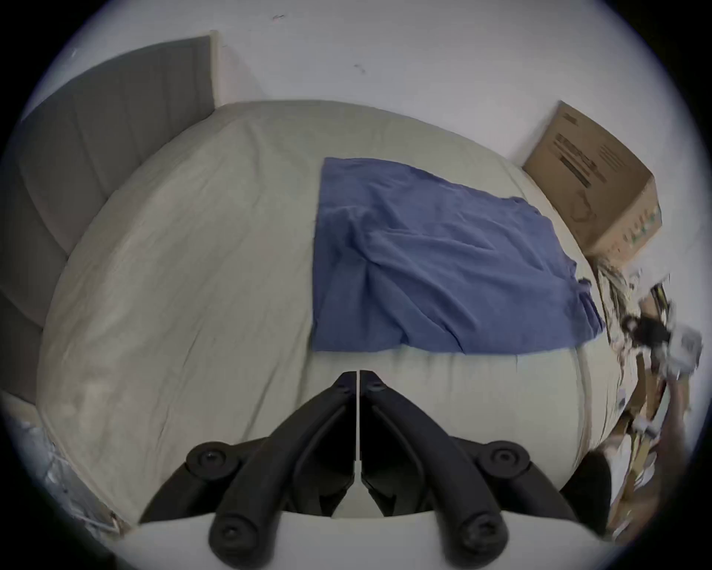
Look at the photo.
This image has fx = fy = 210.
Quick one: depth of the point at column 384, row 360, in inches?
Around 7.1 in

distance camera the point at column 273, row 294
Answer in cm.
Around 19.1 cm

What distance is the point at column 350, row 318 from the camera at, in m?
Around 0.191 m

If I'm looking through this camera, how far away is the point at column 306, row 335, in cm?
Around 17.8 cm

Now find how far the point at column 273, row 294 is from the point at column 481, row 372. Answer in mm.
Around 230 mm

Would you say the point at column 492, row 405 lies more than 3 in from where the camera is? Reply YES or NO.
YES

